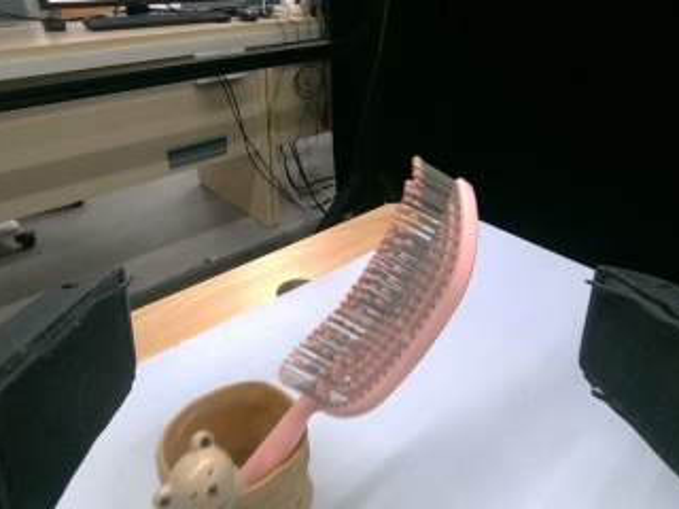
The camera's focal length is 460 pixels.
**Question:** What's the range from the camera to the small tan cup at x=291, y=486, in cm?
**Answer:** 22.9 centimeters

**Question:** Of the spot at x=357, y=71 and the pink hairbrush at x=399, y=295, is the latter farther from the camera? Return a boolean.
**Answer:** false

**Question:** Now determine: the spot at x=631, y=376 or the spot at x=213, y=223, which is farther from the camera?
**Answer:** the spot at x=213, y=223

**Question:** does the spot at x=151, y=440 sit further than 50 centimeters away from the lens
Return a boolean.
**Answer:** false

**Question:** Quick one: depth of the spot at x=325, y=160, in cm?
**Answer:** 214.8 centimeters

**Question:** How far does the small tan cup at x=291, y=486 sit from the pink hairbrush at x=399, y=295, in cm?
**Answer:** 11.7 centimeters

